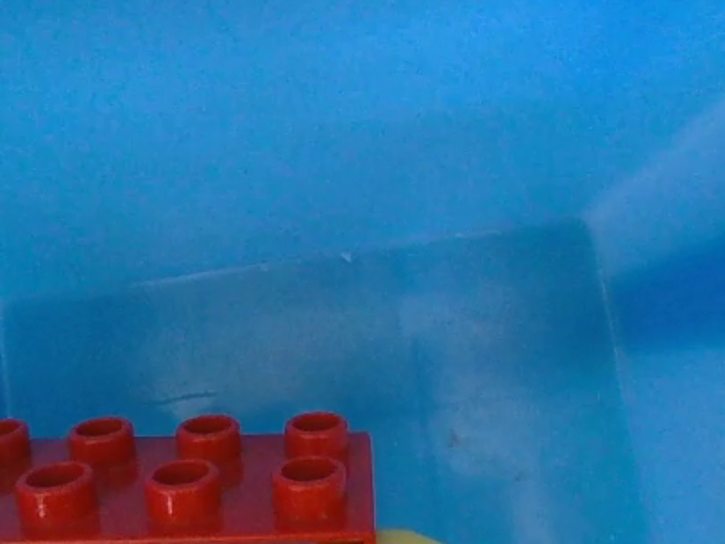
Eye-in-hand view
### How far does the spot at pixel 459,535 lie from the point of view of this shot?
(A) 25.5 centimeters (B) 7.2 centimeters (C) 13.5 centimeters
(C) 13.5 centimeters

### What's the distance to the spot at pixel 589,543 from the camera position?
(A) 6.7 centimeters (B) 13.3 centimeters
(B) 13.3 centimeters

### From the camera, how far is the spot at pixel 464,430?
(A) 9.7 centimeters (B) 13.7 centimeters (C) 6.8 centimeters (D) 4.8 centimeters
(B) 13.7 centimeters

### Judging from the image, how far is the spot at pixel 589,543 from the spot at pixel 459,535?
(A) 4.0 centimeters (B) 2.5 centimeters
(B) 2.5 centimeters

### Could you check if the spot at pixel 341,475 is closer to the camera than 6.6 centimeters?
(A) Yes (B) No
(B) No

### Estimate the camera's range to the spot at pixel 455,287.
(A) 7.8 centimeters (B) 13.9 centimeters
(B) 13.9 centimeters

